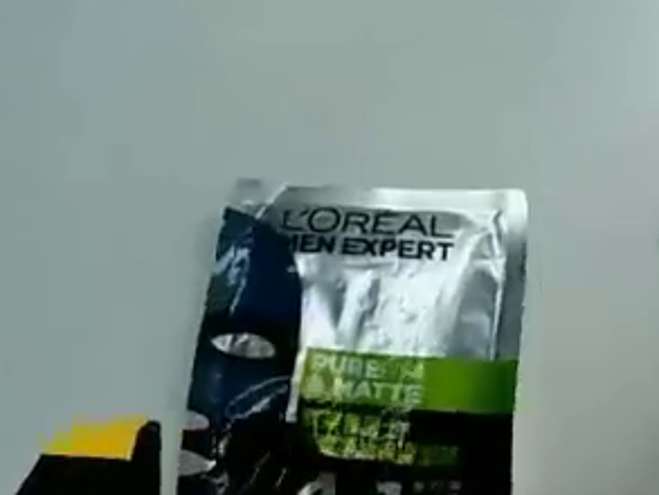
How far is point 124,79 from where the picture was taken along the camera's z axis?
0.25m

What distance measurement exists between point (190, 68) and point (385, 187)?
0.14 meters

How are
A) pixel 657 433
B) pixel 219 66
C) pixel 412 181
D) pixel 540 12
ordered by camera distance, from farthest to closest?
pixel 219 66
pixel 540 12
pixel 412 181
pixel 657 433

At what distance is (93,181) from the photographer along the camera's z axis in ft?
0.74

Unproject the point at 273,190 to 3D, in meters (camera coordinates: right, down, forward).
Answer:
(-0.024, -0.023, 0.197)

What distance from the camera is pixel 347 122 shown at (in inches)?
7.98

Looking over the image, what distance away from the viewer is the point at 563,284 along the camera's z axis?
0.15m

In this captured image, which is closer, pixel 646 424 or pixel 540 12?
pixel 646 424

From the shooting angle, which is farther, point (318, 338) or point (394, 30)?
point (394, 30)

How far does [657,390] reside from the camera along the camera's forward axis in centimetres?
13.0

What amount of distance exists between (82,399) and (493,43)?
0.819ft

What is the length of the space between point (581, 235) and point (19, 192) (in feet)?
0.97

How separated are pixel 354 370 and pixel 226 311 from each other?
0.05 meters

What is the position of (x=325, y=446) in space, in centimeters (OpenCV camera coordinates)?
(-0.3, 6.7, 15.2)

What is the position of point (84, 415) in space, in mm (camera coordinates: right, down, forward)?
(-107, 73, 177)

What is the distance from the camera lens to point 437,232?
172 millimetres

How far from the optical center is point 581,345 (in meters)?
0.14

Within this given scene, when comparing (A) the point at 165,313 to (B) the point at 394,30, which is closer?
(A) the point at 165,313

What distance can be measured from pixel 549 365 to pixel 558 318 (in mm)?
17

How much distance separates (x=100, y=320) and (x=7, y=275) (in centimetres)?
8.1

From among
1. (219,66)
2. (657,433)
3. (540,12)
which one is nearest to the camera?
(657,433)

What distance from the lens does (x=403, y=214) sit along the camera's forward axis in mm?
179

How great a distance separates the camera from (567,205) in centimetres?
16.4
